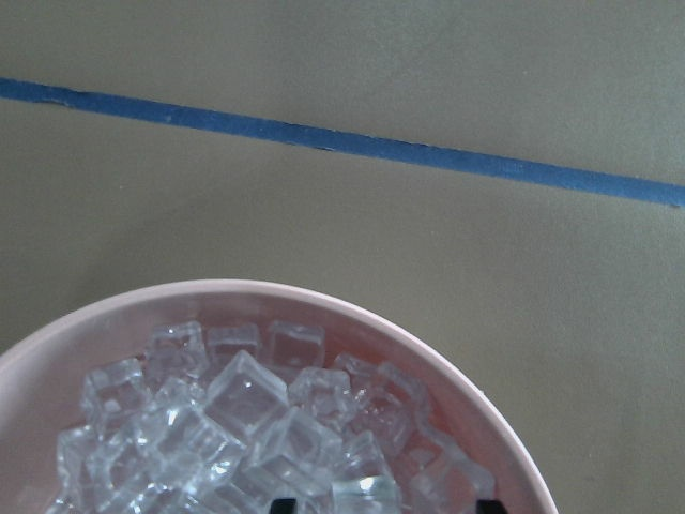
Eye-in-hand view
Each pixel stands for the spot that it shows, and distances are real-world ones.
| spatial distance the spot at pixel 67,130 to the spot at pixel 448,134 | 7 in. |
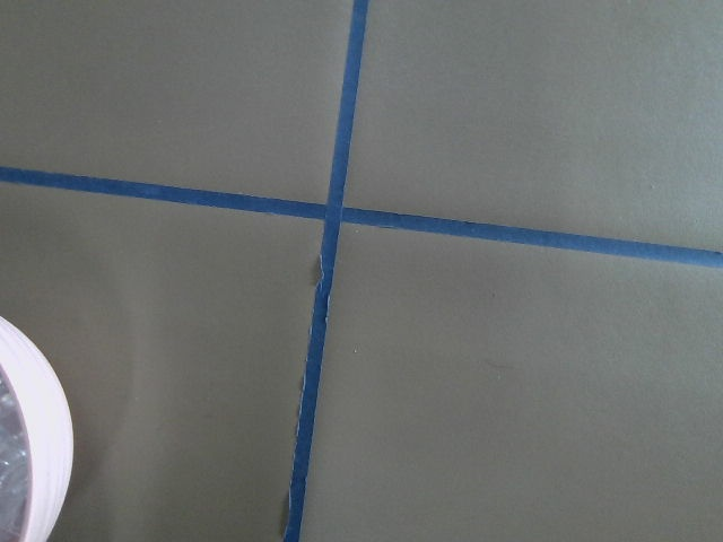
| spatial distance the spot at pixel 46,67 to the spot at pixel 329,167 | 8 in. |
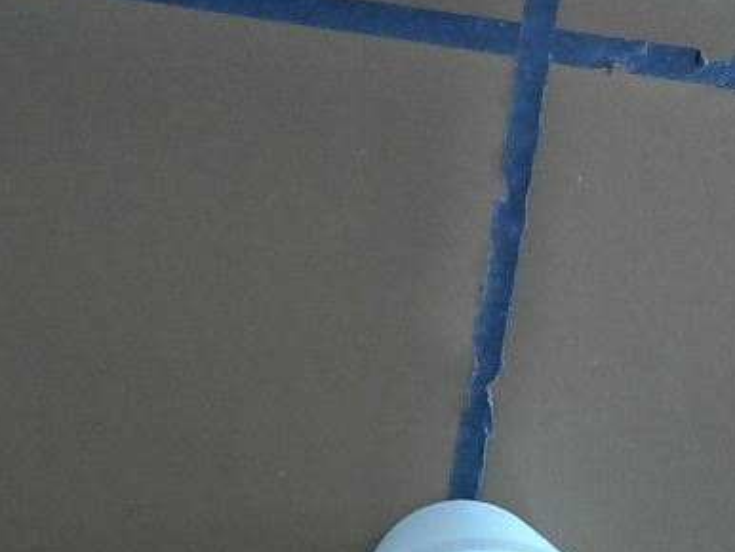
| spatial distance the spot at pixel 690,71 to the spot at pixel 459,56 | 3 in. |
